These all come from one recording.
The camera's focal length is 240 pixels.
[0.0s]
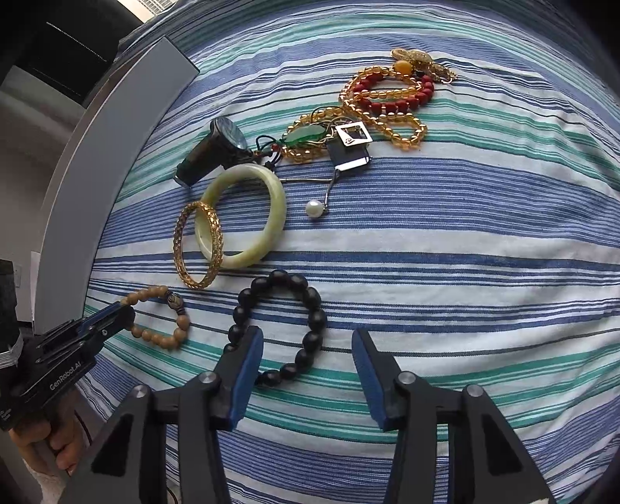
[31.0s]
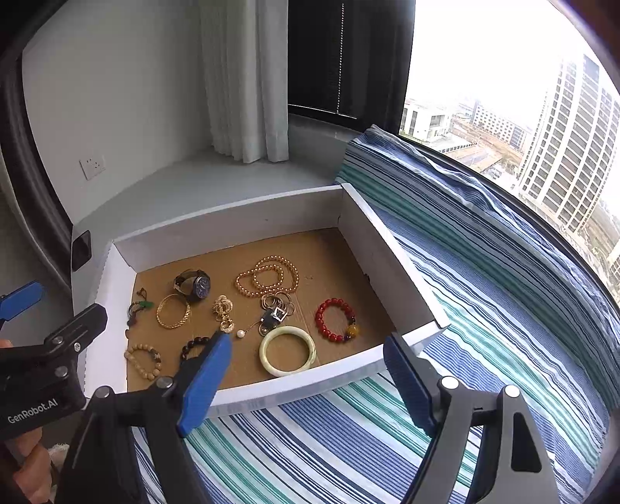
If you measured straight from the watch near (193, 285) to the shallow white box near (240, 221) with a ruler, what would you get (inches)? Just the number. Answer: 5
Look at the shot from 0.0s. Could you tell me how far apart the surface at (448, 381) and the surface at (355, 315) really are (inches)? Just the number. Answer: 3
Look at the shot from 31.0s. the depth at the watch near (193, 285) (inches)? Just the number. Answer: 13
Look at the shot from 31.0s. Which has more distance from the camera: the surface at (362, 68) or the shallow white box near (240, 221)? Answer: surface at (362, 68)
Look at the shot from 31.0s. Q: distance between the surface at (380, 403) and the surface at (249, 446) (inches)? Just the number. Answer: 7
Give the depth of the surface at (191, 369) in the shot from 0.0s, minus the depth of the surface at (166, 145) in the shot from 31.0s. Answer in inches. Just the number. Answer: -20
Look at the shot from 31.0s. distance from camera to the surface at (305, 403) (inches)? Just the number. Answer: 11
